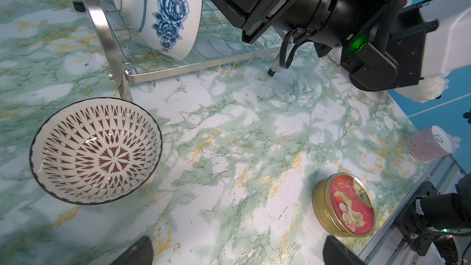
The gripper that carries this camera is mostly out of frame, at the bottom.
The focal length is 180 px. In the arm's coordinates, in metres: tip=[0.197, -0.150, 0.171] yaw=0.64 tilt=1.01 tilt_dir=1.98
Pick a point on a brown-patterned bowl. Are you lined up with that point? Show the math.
Brown-patterned bowl: at (96, 154)
Going straight down, the gripper lands at: (192, 246)
Offset right in the image ~ -0.132 m
Offset up in the image ~ 0.096 m
Image right, in the arm's axes = (cos(yaw), sin(yaw)) = (cos(0.64), sin(0.64)) = (0.802, 0.597)
Image up, in the arm's axes = (-sin(yaw), cos(yaw)) = (-0.597, 0.802)
Move = offset right * image right + offset up * image up = -0.132 * (0.802, 0.597) + 0.096 * (-0.597, 0.802) = (-0.163, -0.002) m
Goal = tip + move = (0.197, -0.150) + (-0.163, -0.002) = (0.034, -0.152) m
Distance to move = sqrt((-0.163)**2 + (-0.002)**2) = 0.163 m
Lined up (within 0.02 m)? 0.163 >= 0.02, so no
